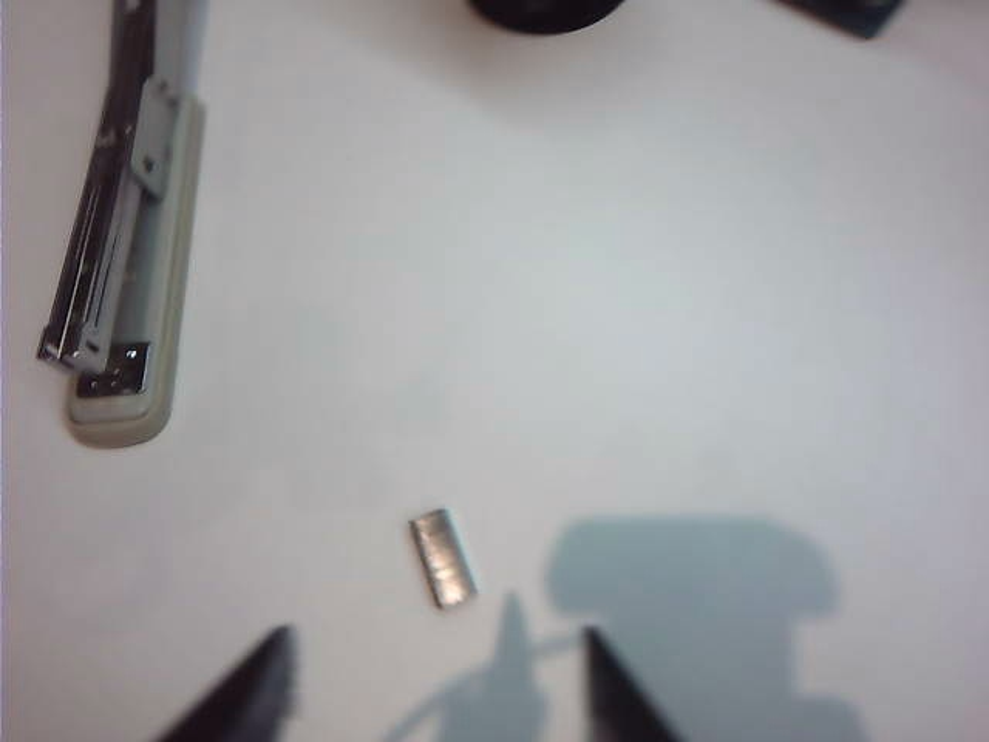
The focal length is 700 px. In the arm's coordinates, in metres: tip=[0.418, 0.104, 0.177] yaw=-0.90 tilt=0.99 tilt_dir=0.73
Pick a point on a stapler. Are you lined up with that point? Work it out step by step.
Stapler: at (112, 331)
Going straight down, the gripper lands at: (516, 673)
Offset right in the image ≈ -0.147 m
Offset up in the image ≈ 0.112 m
Image right, in the arm's axes = (cos(yaw), sin(yaw)) = (cos(-0.90), sin(-0.90)) = (0.622, -0.783)
Image up, in the arm's axes = (-sin(yaw), cos(yaw)) = (0.783, 0.622)
Move = offset right * image right + offset up * image up = -0.147 * (0.622, -0.783) + 0.112 * (0.783, 0.622) = (-0.004, 0.185) m
Target = tip + move = (0.418, 0.104) + (-0.004, 0.185) = (0.414, 0.289) m
Length of the move = sqrt((-0.004)^2 + 0.185^2) = 0.185 m
Lined up (within 0.02 m)? 0.185 >= 0.02, so no
